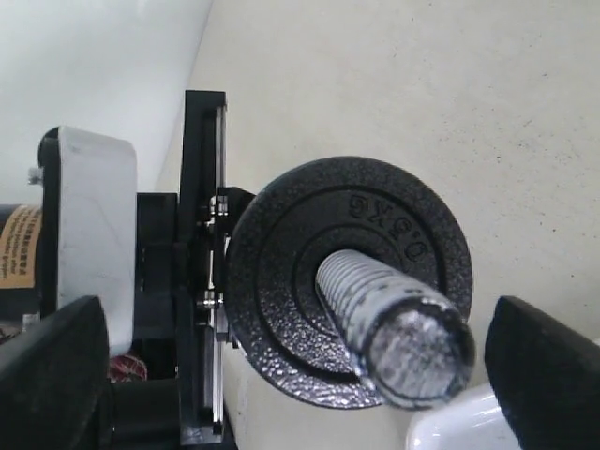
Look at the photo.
Estimate, in the real 3D scene, the distance from the point at (x=459, y=427) to pixel (x=554, y=249).
11.8 cm

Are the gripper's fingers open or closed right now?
Open, with a wide gap

Estimate how far pixel (x=27, y=126) lies from pixel (x=581, y=170) in the physical scene.
72.7 cm

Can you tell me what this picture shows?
A close view from above shows a round black weight plate with a threaded metal rod through its middle, next to black and white machinery on a pale surface, with two dark, blurry gripper fingers at the edges.

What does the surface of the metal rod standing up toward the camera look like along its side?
Its side is ringed with screw-like ridges.

Tell me: the point at (x=459, y=427) or pixel (x=445, y=101), which is nearer the camera?
the point at (x=459, y=427)

